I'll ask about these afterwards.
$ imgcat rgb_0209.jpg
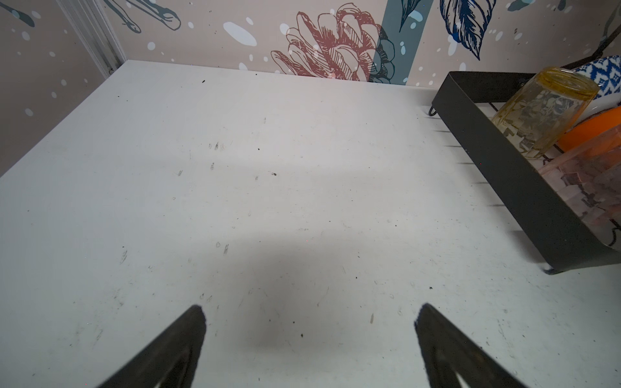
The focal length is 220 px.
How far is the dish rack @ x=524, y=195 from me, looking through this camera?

261 millimetres

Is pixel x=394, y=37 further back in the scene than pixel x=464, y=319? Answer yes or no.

yes

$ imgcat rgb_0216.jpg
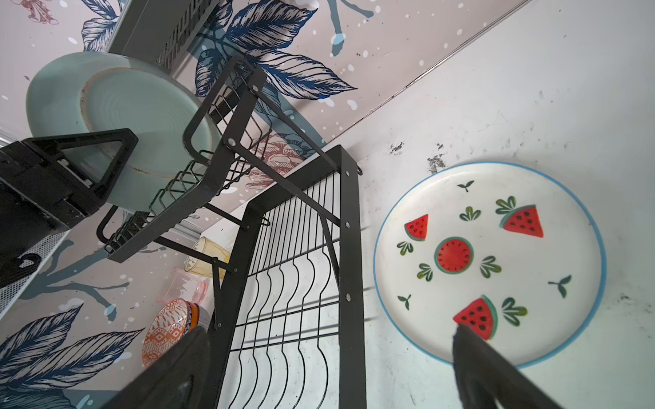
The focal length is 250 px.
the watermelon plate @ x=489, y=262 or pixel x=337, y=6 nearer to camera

the watermelon plate @ x=489, y=262

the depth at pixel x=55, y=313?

620 millimetres

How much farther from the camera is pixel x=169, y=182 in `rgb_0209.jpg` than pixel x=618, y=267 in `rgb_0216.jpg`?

76 millimetres

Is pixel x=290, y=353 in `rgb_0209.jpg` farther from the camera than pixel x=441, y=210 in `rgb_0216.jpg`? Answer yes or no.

no

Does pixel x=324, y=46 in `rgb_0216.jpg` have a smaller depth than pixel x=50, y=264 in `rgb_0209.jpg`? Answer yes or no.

no

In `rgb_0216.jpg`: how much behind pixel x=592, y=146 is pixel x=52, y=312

372 millimetres

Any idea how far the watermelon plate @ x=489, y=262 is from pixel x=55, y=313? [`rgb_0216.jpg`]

937 millimetres

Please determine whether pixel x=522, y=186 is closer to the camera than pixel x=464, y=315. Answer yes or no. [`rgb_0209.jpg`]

no

